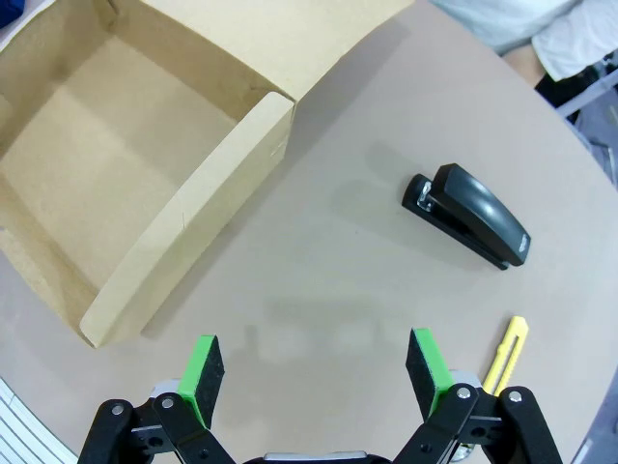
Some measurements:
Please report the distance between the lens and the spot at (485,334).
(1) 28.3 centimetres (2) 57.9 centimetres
(1) 28.3 centimetres
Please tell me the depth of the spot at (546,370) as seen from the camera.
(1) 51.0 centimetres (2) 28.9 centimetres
(2) 28.9 centimetres
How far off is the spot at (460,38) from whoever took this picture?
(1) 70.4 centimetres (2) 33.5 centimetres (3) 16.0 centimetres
(2) 33.5 centimetres
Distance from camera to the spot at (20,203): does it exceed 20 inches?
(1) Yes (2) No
(2) No
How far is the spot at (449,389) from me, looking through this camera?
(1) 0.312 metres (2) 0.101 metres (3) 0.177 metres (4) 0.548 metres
(2) 0.101 metres
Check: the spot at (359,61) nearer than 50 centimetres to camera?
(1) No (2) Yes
(2) Yes
